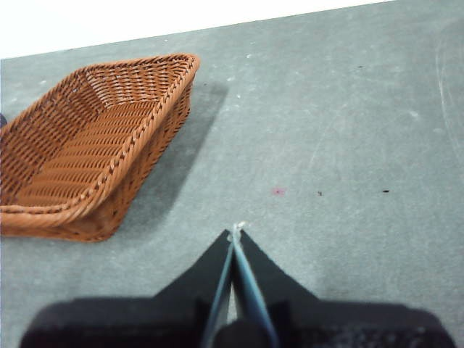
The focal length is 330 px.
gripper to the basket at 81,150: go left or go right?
Left.
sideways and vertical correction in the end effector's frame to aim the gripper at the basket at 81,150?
18.5 centimeters to the left / 4.4 centimeters down.
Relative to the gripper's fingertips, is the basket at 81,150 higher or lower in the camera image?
Higher.
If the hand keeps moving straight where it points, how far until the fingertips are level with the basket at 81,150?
Approximately 26.0 centimeters.
